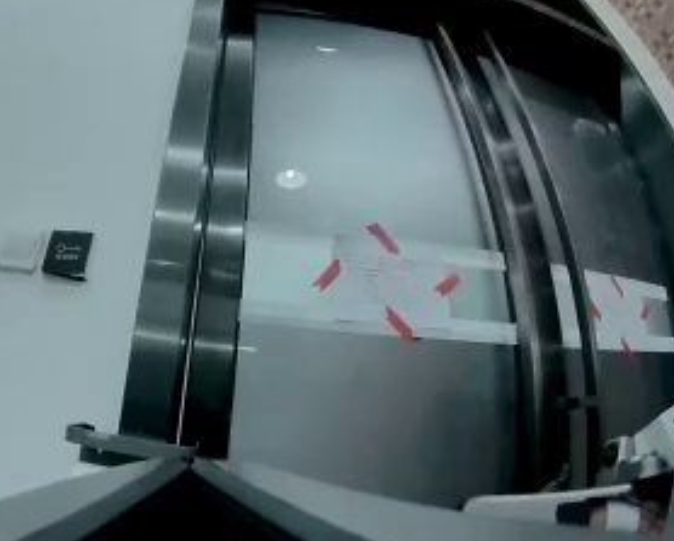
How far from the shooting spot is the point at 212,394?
0.685 metres

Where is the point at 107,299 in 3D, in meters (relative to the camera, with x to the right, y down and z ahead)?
(-0.377, 0.050, 0.526)

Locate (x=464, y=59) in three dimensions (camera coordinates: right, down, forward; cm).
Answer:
(54.7, -80.8, 141.4)

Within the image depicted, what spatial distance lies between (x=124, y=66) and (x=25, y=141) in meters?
0.310

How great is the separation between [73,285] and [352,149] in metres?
0.811

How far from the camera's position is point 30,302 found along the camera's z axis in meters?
0.472

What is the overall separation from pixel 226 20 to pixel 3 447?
124.4 cm

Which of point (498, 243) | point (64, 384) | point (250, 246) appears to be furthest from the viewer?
point (498, 243)

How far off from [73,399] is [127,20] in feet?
3.231

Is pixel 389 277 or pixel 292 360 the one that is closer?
pixel 292 360

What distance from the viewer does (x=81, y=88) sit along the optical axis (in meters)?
0.648

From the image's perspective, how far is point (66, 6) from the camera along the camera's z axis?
74.3 cm

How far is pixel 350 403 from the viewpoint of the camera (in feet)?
2.581

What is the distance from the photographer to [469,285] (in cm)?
99.0

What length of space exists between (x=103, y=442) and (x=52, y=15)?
117.2 centimetres

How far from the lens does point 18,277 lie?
0.475 metres

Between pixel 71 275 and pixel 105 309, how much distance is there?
0.292 feet

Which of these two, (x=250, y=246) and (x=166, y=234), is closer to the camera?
(x=166, y=234)

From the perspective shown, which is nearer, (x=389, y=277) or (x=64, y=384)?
(x=64, y=384)

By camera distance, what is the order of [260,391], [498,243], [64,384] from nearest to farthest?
[64,384]
[260,391]
[498,243]

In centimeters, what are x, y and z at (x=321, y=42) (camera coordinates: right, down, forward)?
(-0.7, -79.4, 120.5)

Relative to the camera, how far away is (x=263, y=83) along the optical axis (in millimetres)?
1048

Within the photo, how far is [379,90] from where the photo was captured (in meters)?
1.175
